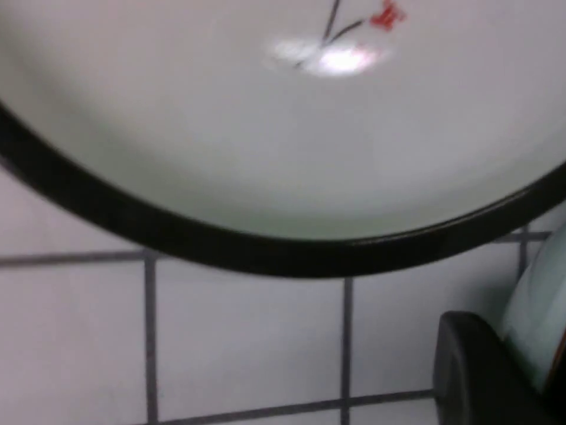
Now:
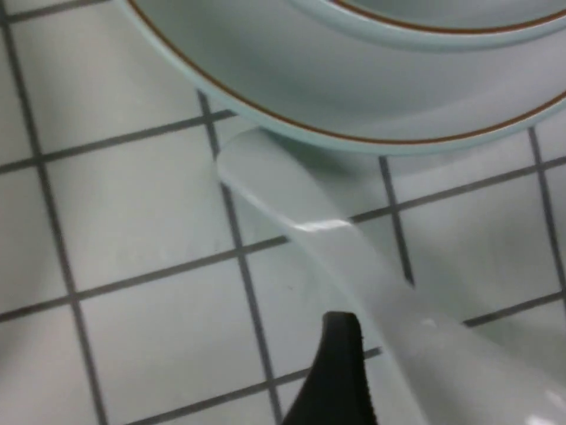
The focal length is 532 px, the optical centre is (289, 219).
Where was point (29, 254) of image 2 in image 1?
out of view
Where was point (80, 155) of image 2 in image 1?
out of view
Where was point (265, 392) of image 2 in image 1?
out of view
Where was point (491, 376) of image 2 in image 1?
out of view
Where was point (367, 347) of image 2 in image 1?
on the gripper
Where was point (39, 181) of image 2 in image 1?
out of view
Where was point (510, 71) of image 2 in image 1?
out of view
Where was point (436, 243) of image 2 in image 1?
out of view
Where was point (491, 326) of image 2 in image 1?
out of view
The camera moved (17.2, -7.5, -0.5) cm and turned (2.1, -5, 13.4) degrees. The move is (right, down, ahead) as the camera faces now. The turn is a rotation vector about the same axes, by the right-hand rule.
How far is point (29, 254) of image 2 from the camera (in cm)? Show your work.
Same point in image 1: out of view, so can't triangulate
Depth by eye ≈ 14.1 cm
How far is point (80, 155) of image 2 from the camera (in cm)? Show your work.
Same point in image 1: out of view, so can't triangulate
Depth by eye ≈ 14.2 cm
